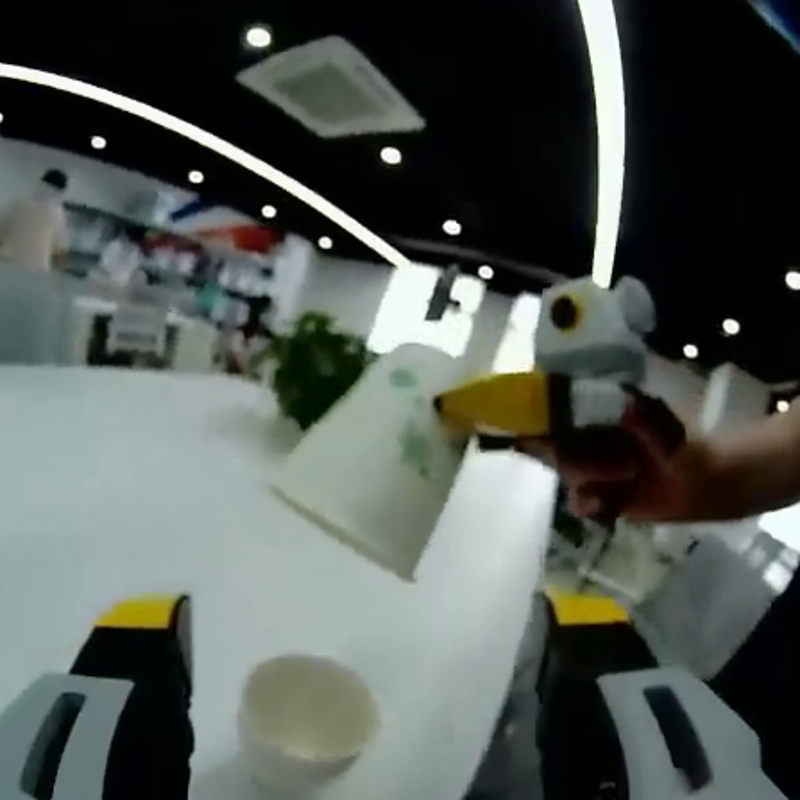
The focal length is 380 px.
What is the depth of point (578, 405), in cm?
14.6
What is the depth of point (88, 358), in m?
2.276
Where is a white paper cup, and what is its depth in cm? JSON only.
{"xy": [306, 718], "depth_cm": 15.7}
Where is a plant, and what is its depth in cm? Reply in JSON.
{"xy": [319, 357], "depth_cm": 76.1}
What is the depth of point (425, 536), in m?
0.136
